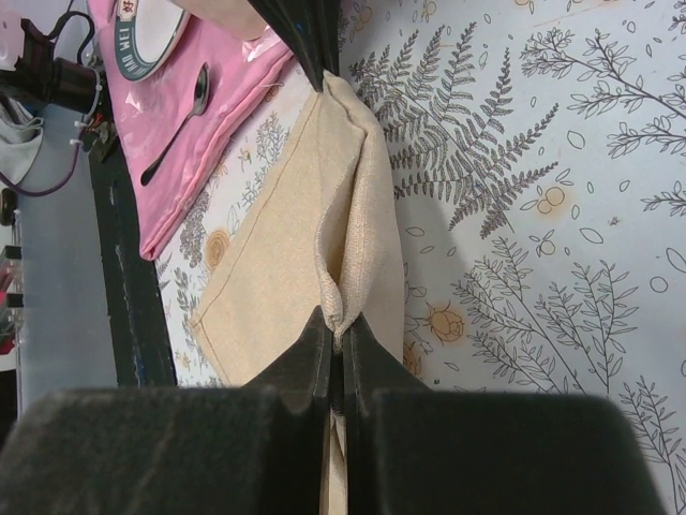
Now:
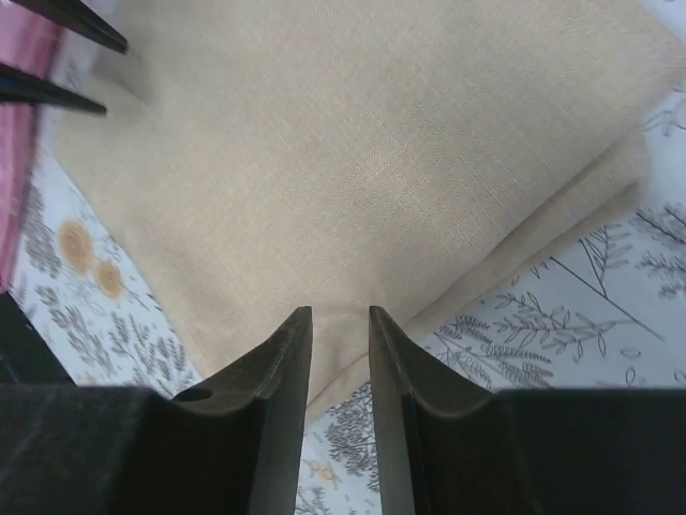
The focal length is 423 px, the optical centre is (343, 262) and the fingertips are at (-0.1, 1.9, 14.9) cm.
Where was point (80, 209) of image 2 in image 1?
[233, 226]
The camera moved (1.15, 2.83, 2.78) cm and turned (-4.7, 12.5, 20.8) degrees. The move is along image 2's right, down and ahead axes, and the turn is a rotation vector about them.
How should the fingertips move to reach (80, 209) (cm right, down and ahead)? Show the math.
Same point in image 1: (233, 226)
Lens distortion: small
Without the rotation = (233, 226) rotated by (4.7, -12.5, -20.8) degrees = (115, 250)
Disparity in y = 250 - 209 = 41 px
Pixels from centre = 250 - 262 = -12 px
Depth = (focal length × move down - pixels from centre × move ahead) / disparity = (423 × 2.83 - (-12) × 2.78) / 41 = (1197.09 - (-33.36)) / 41 = 1230.45 / 41 = 30.0 cm
Right of the camera ≈ -18.9 cm
Down from the camera ≈ -3.8 cm
Offset = (right, down, depth) - fingertips = (-18.9, -3.8, 30.0) - (-0.1, 1.9, 14.9) = (-18.8, -5.7, 15.1) cm
Between the fingers? no
